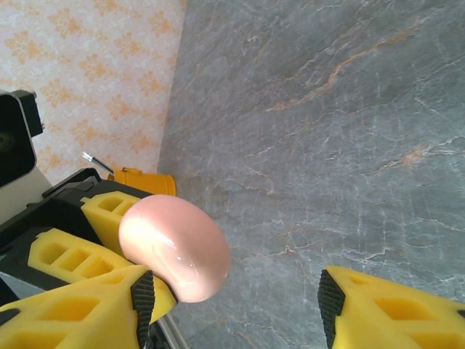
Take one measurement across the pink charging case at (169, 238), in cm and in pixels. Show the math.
Physical span ≈ 4.6 cm
Opposite edges: (131, 207), (223, 282)
Apparent span = √((223 - 131)² + (282 - 207)²) = 119 px
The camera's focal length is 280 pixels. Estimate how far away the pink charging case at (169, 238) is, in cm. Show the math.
Depth = focal length × physical span / apparent span = 280 × 4.6 / 119 = 10.8 cm
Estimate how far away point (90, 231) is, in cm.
14.8
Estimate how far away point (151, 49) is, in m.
0.677
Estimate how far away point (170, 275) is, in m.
0.107
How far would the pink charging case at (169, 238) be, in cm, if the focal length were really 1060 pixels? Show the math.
Depth = focal length × physical span / apparent span = 1060 × 4.6 / 119 = 41.0 cm
